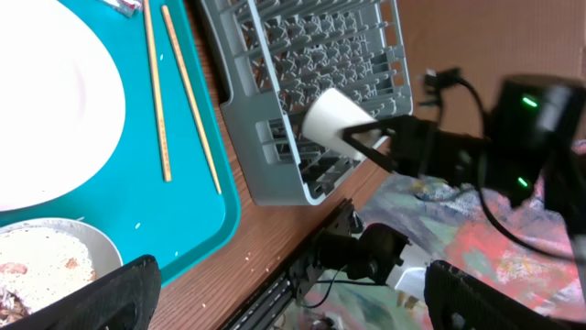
- Quick one: is the white cup leftward of the tool tip?
- no
- How far is the plate located at <61, 91> from the end of the gripper fingers? No need to be exact. Reply in plain English.
- The straight-line distance between the gripper tips and the plate located at <61, 91> is 285 millimetres.
- What's the approach-axis offset to the white cup from the fingertips? No need to be exact. Reply in plain English.
- The forward offset of the white cup from the gripper's fingertips along the gripper's axis is 289 millimetres.
